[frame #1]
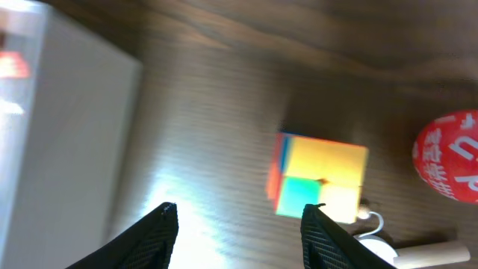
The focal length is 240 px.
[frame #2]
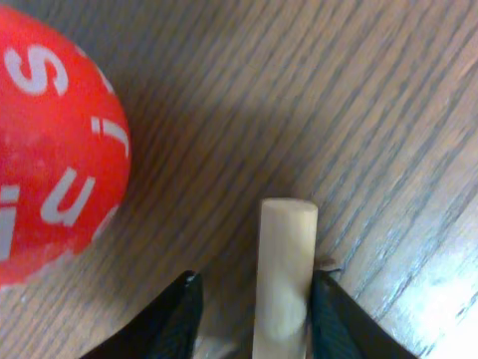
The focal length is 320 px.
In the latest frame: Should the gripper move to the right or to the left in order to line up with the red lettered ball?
left
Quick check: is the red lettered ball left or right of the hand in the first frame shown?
right
